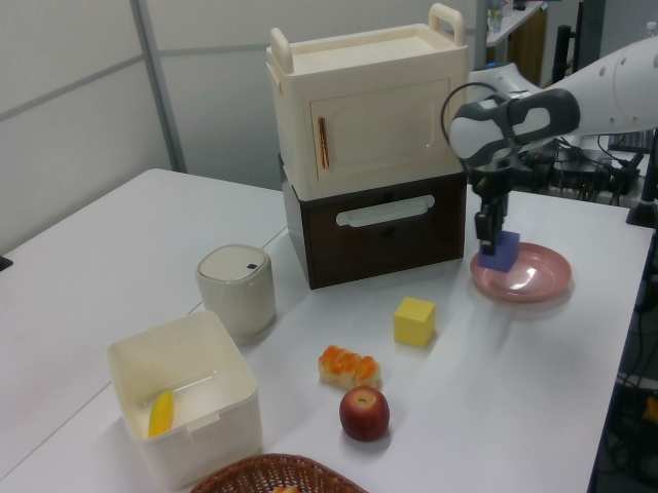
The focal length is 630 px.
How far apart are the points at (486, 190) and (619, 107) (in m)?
0.388
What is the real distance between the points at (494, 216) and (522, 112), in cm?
33.2
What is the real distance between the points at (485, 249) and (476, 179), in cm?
14.2
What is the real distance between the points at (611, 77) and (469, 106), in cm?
24.4
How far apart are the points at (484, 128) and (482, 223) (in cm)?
25.0
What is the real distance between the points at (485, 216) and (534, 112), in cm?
31.0
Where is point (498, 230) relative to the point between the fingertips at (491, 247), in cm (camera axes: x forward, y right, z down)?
0.7, 1.4, -3.3
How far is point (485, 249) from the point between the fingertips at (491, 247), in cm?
4.3
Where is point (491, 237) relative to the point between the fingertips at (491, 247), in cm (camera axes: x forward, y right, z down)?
-5.5, -1.4, -1.7
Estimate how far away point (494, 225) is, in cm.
117.6
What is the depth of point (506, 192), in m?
1.146
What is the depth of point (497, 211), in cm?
117.0
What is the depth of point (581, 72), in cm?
81.7
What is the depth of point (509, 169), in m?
1.139
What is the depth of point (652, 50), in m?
0.719
